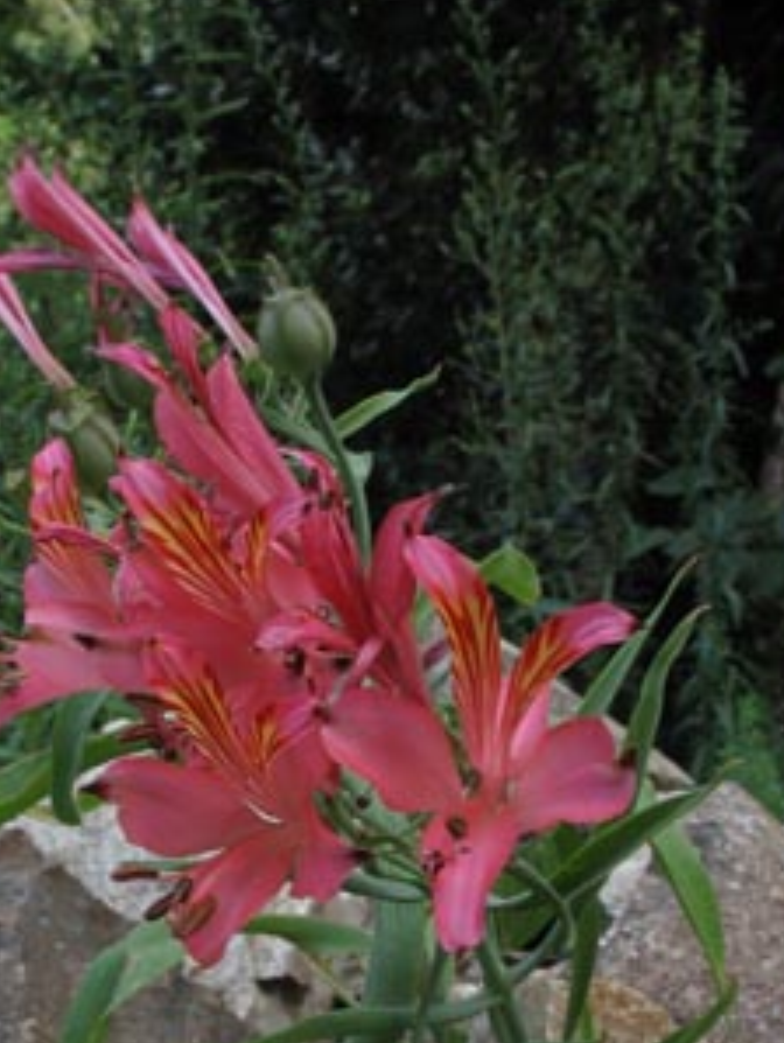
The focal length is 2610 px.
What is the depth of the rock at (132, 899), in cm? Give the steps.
Opposite edges: (38, 813), (282, 1013)
Real span ≈ 9.4 cm
Span in pixels = √((282 − 38)² + (1013 − 813)²) = 315 px
Distance = focal length × real span / span in pixels = 2610 × 9.4 / 315 = 77.9 cm
